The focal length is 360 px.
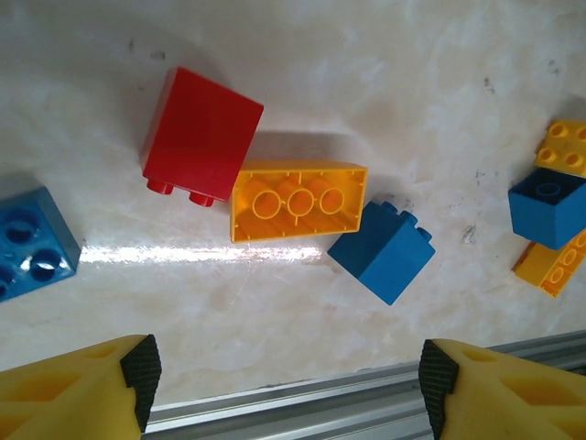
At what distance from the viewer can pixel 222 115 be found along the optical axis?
0.124 metres

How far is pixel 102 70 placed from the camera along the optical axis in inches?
5.20

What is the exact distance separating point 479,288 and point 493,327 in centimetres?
5.4

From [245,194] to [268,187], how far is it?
10 millimetres

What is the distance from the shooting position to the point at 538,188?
0.770 feet

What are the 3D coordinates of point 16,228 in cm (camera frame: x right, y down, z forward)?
(-9.2, 0.2, 12.2)

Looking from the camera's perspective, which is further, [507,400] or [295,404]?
[295,404]

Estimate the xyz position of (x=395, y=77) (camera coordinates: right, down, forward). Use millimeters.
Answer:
(54, -73, 180)

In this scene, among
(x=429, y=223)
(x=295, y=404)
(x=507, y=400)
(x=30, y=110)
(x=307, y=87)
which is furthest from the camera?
(x=295, y=404)

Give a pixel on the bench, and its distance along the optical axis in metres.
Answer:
(366, 73), 0.174 metres

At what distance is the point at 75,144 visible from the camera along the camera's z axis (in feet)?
0.450

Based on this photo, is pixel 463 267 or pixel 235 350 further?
pixel 463 267

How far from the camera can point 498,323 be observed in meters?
0.298

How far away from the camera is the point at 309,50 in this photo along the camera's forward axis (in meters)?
0.159

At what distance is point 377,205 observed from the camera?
194 millimetres

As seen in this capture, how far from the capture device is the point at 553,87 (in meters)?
0.227

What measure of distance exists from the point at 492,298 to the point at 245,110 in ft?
0.836

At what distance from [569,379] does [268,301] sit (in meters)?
0.146
